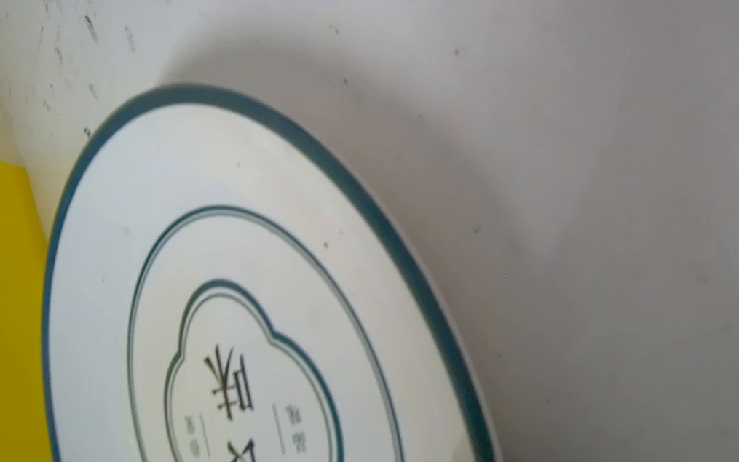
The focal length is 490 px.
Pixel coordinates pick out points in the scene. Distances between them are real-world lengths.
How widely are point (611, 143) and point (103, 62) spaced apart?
20.1 centimetres

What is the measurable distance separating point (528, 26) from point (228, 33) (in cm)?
9.5

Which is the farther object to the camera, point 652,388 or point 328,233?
point 328,233

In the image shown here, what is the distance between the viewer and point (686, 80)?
0.212 feet

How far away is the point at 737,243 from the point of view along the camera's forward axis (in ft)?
0.202

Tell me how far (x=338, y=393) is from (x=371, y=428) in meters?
0.012

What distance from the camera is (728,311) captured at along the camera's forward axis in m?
0.063

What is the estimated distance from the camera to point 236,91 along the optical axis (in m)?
0.146

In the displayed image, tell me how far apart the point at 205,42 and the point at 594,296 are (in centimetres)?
13.2

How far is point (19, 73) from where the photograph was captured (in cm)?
28.6

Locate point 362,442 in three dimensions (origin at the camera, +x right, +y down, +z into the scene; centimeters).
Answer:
(0.0, 4.8, 12.3)

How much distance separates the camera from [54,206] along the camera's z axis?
26.9cm

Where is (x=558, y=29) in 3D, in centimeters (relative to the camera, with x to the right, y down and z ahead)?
(3.2, -3.2, 7.9)

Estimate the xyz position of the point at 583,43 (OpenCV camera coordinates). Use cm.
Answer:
(3.6, -2.9, 7.6)

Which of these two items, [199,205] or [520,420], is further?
[199,205]

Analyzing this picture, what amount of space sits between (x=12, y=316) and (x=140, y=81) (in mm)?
131

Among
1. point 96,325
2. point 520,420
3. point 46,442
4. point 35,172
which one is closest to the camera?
point 520,420

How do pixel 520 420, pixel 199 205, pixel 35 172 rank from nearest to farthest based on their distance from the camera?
pixel 520 420, pixel 199 205, pixel 35 172

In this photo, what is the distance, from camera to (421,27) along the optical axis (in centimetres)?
10.0

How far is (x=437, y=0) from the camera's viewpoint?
96 millimetres

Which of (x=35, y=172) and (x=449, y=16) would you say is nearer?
(x=449, y=16)

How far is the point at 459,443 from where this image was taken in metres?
0.097

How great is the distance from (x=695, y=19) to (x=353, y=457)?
0.376 ft
